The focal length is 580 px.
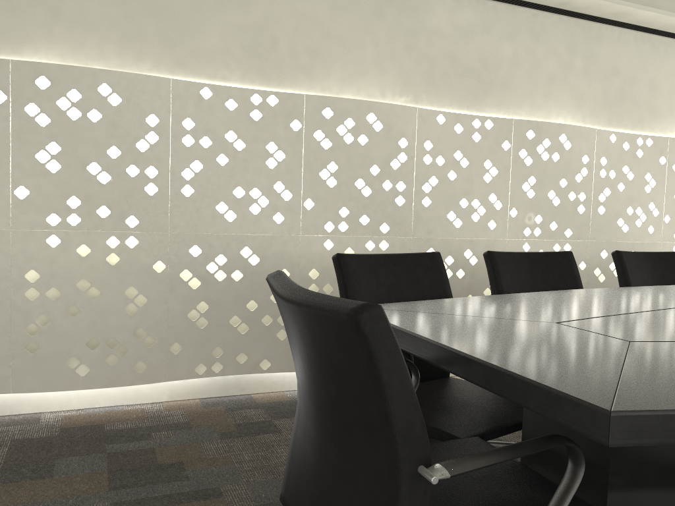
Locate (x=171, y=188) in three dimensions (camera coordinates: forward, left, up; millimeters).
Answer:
(2495, 710, 277)

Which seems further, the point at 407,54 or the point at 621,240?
the point at 621,240

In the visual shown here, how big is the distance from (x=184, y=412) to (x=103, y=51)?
1.54 meters

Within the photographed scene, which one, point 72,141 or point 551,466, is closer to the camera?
point 551,466

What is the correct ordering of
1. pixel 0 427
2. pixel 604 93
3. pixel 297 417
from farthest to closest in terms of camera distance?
pixel 604 93, pixel 0 427, pixel 297 417

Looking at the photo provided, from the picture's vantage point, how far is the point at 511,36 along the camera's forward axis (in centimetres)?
318

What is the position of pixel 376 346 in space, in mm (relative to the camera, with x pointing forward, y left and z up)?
(713, -48, -115)

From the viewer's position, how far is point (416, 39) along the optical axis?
296 centimetres

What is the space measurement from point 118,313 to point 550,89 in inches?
101

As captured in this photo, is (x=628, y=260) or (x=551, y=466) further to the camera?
(x=628, y=260)

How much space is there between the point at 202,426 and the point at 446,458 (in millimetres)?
1419

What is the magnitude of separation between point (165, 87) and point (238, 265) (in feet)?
2.69

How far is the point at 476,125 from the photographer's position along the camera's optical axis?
3134 millimetres

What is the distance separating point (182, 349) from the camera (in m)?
2.57

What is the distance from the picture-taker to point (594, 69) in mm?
3421

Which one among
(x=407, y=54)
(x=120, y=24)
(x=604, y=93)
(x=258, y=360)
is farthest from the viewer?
(x=604, y=93)

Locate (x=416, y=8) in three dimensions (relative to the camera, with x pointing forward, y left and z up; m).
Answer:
(2.95, -0.40, 1.23)

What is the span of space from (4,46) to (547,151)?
2.65 metres

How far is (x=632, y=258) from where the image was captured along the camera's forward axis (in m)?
2.39

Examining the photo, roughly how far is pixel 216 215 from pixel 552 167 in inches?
74.8

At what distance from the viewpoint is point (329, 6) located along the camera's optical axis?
2768 mm

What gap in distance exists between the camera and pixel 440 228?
3.01 m

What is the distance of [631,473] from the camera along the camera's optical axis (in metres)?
1.01
